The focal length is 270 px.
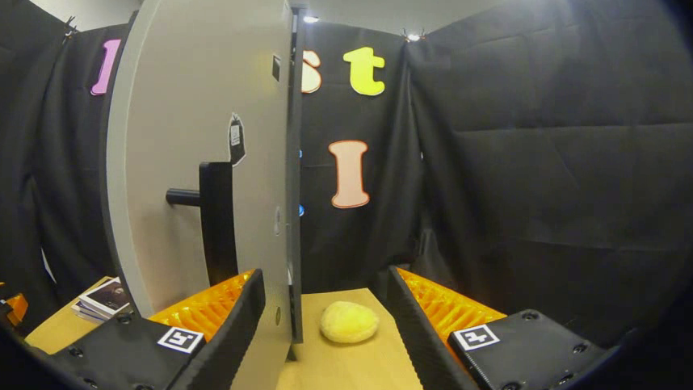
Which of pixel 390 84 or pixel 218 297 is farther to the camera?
pixel 390 84

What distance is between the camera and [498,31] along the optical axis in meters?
0.628

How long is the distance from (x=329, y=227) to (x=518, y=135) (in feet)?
2.574

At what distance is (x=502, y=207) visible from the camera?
728 millimetres

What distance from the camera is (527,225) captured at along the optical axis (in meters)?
0.647

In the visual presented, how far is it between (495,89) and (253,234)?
87.3cm

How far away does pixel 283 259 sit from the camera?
41.0 cm

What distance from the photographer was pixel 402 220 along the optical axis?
107.7 centimetres

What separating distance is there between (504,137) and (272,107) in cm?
72.5

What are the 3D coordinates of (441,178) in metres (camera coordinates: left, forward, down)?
(-0.373, 0.961, -0.067)

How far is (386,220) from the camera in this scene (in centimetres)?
108.4

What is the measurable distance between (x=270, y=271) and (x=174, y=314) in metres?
0.257

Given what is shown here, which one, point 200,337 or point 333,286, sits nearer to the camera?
point 200,337

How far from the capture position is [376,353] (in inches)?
21.53

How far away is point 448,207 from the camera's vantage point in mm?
947

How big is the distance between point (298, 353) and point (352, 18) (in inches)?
61.63

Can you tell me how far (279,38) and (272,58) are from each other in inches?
2.51

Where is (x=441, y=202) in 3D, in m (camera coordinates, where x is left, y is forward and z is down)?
(-0.378, 0.979, 0.041)

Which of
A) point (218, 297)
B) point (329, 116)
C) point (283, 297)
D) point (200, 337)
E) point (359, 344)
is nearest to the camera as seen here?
point (200, 337)

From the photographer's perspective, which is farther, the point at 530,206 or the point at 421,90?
the point at 421,90

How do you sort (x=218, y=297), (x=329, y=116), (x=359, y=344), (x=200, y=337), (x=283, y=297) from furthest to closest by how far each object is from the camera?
(x=329, y=116)
(x=359, y=344)
(x=283, y=297)
(x=218, y=297)
(x=200, y=337)

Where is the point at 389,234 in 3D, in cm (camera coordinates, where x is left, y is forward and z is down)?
(-18.6, 108.7, 19.5)

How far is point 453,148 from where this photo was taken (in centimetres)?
89.0
